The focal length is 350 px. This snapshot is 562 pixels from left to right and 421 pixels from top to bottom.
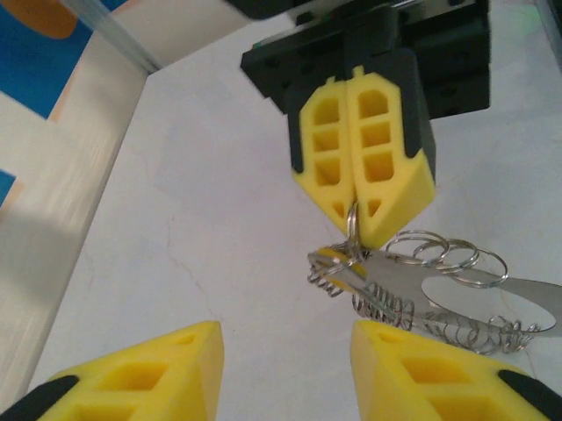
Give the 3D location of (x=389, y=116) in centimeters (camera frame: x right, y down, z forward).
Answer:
(3.8, -3.3, 12.1)

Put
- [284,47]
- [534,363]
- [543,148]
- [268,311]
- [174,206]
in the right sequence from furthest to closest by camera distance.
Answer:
[174,206]
[268,311]
[543,148]
[534,363]
[284,47]

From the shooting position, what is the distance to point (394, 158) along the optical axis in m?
0.12

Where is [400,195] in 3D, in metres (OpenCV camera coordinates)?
(0.041, -0.005, 0.120)

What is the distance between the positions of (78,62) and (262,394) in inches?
28.45

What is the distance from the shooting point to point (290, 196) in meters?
0.41

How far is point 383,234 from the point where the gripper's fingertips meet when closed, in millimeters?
57

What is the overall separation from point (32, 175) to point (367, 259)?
658mm

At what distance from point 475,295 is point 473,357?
9.04 inches

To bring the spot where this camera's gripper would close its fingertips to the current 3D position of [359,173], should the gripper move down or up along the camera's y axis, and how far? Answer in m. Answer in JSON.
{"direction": "up", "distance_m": 0.048}

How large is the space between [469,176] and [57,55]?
751 mm

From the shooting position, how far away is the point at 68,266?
24.28 inches

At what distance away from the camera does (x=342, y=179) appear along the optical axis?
12.9 cm

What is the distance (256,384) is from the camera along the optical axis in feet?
1.07

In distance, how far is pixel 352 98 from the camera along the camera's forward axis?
127 millimetres

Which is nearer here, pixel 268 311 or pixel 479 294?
pixel 479 294

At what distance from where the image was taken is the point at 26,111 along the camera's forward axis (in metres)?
0.60

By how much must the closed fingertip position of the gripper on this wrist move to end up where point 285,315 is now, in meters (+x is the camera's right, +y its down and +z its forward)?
(0.003, 0.070, 0.251)

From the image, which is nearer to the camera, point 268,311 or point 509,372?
point 509,372

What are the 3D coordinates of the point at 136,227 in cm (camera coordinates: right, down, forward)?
(-23.1, 2.8, 54.9)

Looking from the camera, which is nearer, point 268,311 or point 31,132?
point 268,311

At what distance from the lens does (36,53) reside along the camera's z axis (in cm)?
63.1

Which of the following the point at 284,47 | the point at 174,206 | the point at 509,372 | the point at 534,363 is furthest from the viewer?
the point at 174,206

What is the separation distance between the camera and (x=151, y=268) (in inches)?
19.07

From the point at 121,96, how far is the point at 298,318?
67.9cm

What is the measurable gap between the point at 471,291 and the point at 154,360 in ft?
0.87

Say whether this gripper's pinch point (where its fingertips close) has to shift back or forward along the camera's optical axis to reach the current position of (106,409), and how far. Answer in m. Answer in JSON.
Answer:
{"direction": "back", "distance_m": 0.034}
